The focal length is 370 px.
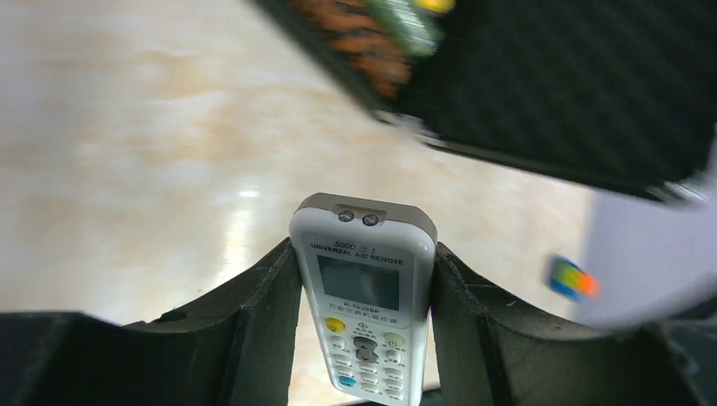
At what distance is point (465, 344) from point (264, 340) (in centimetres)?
5.0

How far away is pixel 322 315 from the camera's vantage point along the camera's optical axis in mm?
143

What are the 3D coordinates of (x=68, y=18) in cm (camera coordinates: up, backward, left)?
(9.8, -19.2, 15.7)

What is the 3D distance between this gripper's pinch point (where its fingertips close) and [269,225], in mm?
150

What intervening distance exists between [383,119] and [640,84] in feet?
0.654

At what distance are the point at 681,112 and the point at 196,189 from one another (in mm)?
341

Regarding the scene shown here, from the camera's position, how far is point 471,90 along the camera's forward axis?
32.7 centimetres

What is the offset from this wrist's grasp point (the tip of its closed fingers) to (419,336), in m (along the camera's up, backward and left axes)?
(-0.030, 0.013, -0.021)

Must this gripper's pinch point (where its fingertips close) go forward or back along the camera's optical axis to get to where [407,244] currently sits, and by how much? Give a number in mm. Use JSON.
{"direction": "back", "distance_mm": 42}

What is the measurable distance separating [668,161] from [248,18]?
0.304 meters

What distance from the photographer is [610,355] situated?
0.139 ft

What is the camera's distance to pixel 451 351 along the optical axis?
4.14 inches

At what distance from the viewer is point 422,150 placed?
15.14 inches

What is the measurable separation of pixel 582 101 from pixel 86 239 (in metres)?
0.358

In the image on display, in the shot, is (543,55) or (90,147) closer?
(90,147)

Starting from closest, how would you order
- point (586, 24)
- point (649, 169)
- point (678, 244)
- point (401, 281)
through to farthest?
point (401, 281)
point (649, 169)
point (586, 24)
point (678, 244)

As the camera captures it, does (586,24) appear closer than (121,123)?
No

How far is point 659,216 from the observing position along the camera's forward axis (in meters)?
0.703

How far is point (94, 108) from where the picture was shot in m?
0.203

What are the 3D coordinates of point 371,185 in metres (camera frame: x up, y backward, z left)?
(0.016, -0.344, -0.007)

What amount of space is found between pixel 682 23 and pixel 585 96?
0.281 ft

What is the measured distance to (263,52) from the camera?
0.262 m

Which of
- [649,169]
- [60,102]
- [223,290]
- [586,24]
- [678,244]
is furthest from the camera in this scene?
[678,244]

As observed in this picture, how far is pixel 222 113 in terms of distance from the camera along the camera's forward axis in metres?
0.249

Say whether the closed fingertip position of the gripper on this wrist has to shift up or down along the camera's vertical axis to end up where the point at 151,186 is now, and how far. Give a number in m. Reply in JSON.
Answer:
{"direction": "up", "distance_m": 0.030}

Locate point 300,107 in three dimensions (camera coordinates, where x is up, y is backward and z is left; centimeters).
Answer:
(7.5, -28.7, 5.0)

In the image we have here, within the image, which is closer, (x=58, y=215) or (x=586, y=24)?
(x=58, y=215)
